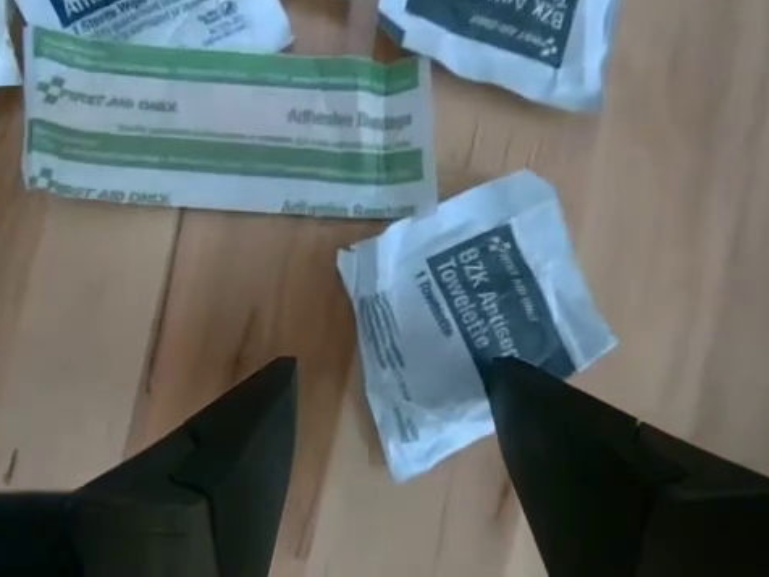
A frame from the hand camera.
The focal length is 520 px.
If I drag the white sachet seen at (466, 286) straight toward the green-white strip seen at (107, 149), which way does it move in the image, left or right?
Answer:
left
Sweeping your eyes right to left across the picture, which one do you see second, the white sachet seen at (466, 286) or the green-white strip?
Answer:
the green-white strip
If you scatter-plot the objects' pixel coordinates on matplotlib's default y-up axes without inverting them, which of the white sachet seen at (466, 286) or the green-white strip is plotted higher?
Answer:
the white sachet
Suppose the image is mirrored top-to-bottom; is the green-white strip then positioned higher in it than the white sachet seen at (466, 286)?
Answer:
no
